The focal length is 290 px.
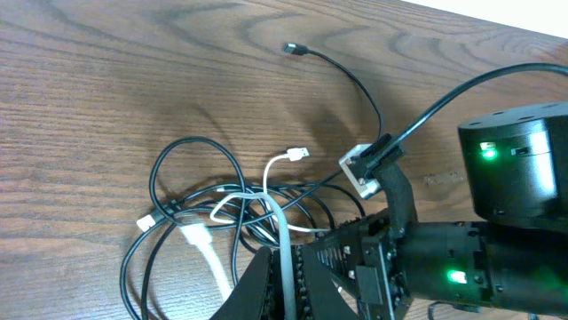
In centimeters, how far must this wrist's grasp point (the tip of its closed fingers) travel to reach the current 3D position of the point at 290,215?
24.2

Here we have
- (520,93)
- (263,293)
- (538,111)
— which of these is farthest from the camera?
(520,93)

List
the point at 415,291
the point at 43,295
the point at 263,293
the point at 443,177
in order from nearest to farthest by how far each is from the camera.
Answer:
the point at 263,293 < the point at 415,291 < the point at 43,295 < the point at 443,177

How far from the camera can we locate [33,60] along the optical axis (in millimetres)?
272

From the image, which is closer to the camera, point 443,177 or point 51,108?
point 51,108

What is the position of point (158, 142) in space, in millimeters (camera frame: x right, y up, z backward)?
(-133, 18, -298)

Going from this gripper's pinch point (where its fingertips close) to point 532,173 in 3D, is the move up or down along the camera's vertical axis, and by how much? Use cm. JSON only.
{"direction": "up", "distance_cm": 2.7}

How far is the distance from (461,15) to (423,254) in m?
0.54

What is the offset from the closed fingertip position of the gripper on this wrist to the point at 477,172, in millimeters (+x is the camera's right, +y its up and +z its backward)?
(112, 27, -71)

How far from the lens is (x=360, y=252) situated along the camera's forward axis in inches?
8.47

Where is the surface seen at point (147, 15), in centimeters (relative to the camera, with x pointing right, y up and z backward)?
(-15.5, 16.2, -32.0)

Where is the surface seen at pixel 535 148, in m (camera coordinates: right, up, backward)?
(0.126, 0.006, -0.144)

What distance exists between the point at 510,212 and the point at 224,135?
0.861 ft

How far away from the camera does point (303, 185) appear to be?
34.6 cm

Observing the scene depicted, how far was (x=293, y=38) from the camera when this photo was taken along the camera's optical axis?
0.39 metres

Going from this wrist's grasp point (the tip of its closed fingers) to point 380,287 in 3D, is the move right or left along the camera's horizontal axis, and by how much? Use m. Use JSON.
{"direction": "right", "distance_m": 0.065}

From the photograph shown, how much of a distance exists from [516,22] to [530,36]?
0.196 feet

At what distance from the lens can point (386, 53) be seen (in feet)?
1.46

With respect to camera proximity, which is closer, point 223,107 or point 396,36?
point 223,107

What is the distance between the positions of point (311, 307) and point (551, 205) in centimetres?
15.9

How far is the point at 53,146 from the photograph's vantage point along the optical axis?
0.26m

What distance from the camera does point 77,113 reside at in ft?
0.91

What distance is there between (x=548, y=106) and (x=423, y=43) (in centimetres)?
36.9

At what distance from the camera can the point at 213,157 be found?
1.037ft

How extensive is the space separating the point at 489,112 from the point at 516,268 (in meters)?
0.44

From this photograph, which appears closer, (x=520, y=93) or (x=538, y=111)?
(x=538, y=111)

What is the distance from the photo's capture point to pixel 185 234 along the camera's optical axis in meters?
0.29
